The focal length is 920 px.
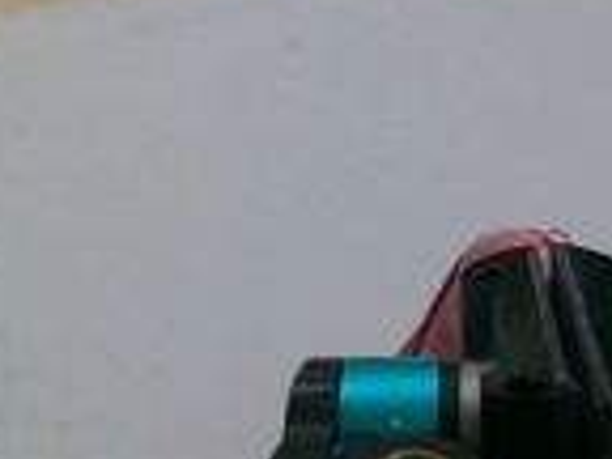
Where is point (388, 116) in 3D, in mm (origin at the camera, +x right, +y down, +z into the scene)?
(29, -38, 320)

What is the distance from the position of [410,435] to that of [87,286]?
0.513 ft

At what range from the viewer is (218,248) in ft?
0.817

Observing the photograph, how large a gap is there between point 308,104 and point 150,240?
9.2cm

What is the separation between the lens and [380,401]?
87mm

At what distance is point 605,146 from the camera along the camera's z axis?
1.103ft

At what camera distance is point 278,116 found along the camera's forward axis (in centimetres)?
30.6

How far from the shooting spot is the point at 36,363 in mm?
209

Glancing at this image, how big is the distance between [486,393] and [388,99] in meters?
0.256

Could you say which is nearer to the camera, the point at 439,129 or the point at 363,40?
the point at 439,129

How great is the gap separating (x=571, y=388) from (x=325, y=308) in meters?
0.157

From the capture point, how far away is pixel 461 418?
0.085 meters

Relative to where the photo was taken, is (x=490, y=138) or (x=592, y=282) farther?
(x=490, y=138)

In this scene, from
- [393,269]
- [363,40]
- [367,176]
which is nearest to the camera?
[393,269]

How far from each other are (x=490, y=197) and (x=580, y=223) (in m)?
0.030

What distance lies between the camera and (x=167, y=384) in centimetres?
20.9

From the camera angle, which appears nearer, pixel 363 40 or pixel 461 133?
pixel 461 133

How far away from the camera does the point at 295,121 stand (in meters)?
0.306

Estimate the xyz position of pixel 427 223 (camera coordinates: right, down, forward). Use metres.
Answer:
(0.037, -0.002, 0.275)

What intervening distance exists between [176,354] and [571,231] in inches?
5.33

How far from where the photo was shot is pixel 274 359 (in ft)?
0.723

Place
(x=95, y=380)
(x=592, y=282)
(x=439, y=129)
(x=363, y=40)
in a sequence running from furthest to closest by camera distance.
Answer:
(x=363, y=40) → (x=439, y=129) → (x=95, y=380) → (x=592, y=282)

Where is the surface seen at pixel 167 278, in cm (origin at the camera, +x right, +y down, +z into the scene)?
(-3.3, 1.3, 23.7)
